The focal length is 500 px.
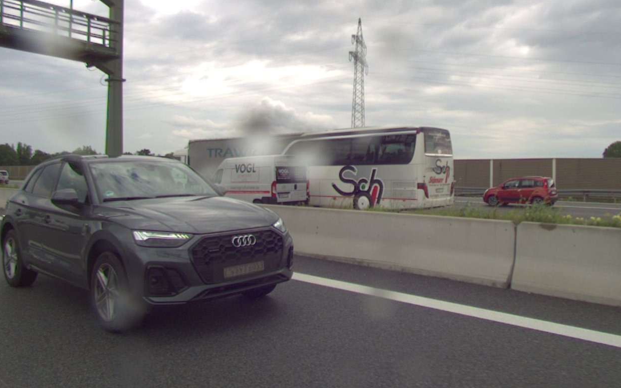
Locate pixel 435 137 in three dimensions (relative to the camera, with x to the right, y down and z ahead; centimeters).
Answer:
(467, -204, 1819)

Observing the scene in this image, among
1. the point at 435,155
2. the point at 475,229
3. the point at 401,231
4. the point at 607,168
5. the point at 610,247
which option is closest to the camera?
the point at 610,247

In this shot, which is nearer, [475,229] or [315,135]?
[475,229]

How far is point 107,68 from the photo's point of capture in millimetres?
18664

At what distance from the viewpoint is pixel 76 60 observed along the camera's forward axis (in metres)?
18.0

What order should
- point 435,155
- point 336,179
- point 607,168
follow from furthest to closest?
point 607,168
point 336,179
point 435,155

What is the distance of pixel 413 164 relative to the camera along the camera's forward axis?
19.0 m

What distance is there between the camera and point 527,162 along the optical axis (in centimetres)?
3946

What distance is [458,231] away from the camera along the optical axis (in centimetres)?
663

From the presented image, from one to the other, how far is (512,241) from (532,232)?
27 cm

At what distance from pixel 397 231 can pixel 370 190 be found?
1311 cm

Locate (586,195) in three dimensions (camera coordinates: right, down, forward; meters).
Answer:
(16.10, 0.08, 28.17)

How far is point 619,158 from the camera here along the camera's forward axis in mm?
35237

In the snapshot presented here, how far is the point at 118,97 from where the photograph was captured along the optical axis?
19.0 m

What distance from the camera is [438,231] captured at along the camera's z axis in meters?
6.90

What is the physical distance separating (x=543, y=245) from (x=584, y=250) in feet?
1.50

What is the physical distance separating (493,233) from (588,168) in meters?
35.8

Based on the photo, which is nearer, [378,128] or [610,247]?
[610,247]

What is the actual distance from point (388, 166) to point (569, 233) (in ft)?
46.3

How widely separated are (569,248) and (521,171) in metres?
37.1

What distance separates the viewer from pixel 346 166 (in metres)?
21.2

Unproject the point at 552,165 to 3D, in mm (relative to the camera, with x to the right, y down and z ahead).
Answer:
(19152, -2192, 38312)
